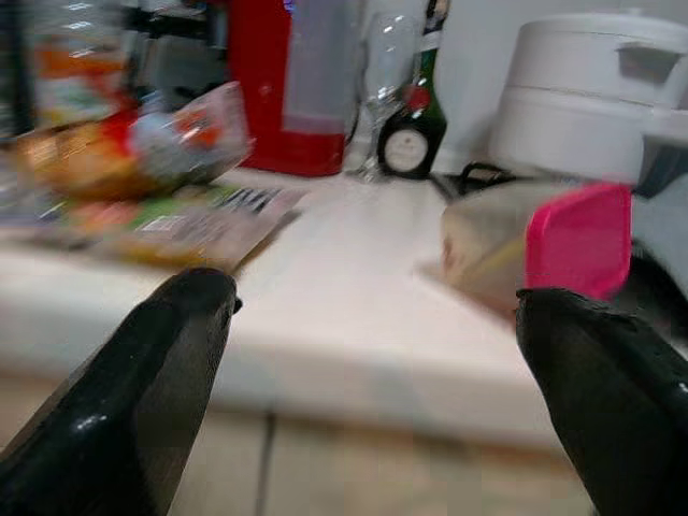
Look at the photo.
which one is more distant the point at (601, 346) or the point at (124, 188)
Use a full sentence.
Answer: Between the point at (601, 346) and the point at (124, 188), the more distant from the lens is the point at (124, 188).
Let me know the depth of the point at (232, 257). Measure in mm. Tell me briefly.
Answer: The depth at the point at (232, 257) is 200 mm.
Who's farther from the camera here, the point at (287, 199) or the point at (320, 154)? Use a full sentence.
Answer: Of the point at (287, 199) and the point at (320, 154), the one with the larger depth is the point at (320, 154).
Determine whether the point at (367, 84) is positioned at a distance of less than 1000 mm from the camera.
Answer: yes
